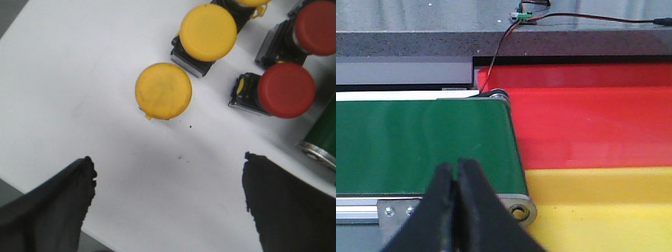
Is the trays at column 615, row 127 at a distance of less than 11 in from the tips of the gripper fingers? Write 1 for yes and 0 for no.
0
